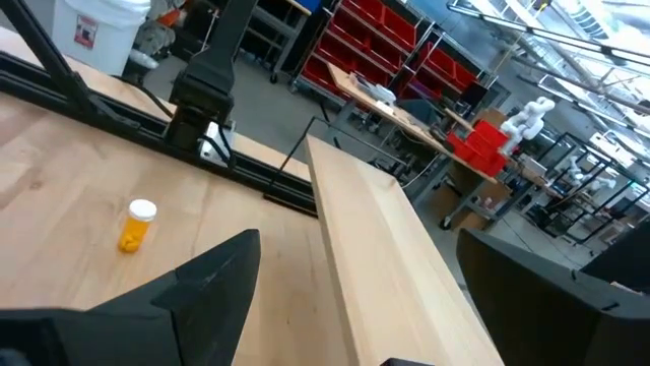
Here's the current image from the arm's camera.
[request] What's the distance to the point at (169, 224) from the camera position, in inches?
[reply] 16.8 inches.
[request] What's the distance to the board located at (376, 244) from the camera position, in inches?
[reply] 14.8 inches.
[request] What's the distance to the point at (579, 170) from the camera position, in inches?
[reply] 171.7 inches.
[request] What's the distance to the point at (405, 177) from the camera position, in inches?
[reply] 148.4 inches.
[request] What's the distance to the point at (74, 239) from the camera position, in inches?
[reply] 13.4 inches.
[request] What's the distance to the point at (145, 239) from the camera position, in inches?
[reply] 15.3 inches.
[request] What is the distance between the point at (405, 177) and the board located at (376, 244), measured point to point, in inches?
[reply] 138.0 inches.
